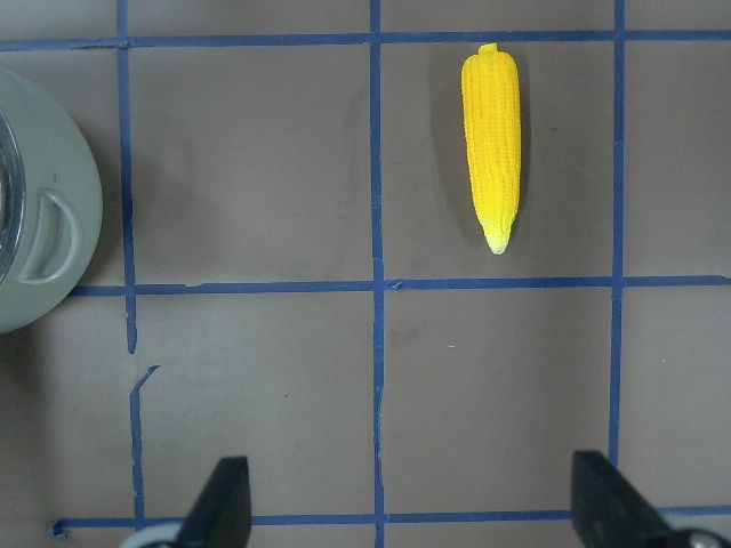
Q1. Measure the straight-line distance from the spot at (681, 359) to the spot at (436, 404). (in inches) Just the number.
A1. 10

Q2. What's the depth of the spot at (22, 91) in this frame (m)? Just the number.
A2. 0.42

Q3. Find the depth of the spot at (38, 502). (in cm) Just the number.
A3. 54

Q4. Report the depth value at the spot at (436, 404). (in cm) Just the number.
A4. 53

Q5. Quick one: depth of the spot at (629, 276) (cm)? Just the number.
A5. 53

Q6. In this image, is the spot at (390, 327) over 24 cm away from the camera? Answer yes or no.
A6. Yes

